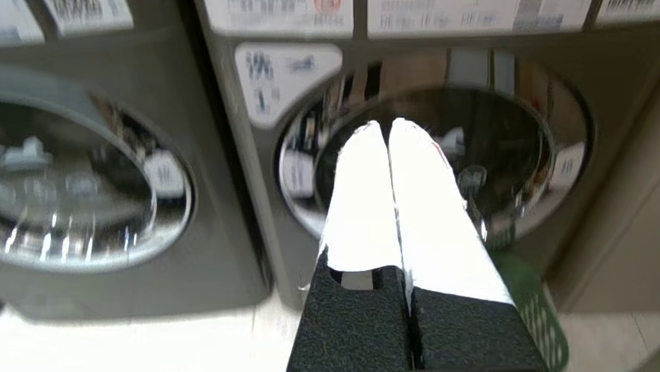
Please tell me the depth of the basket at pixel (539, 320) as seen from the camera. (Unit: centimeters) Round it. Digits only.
100

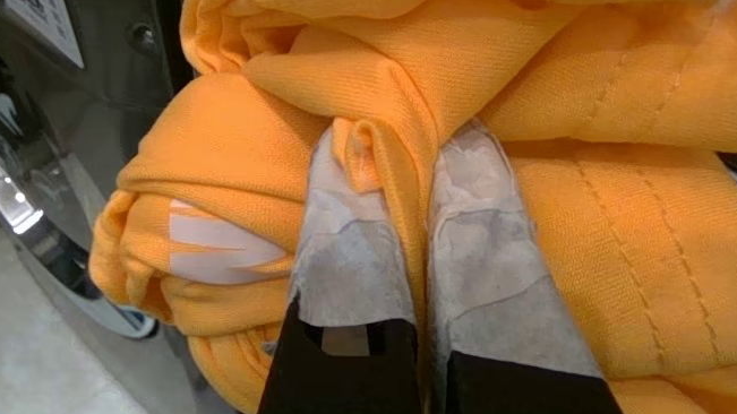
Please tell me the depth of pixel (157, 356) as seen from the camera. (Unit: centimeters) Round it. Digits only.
91

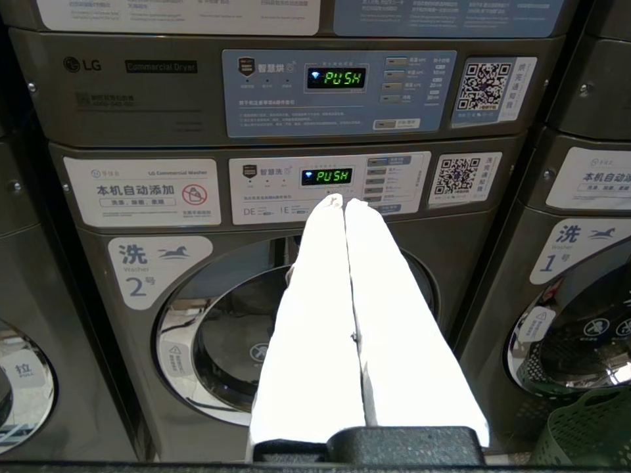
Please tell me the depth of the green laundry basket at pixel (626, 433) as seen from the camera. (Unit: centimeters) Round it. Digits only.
117

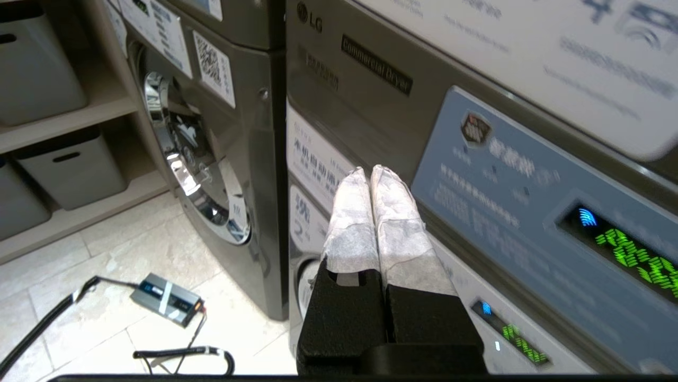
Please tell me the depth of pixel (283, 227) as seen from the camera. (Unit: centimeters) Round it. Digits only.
77

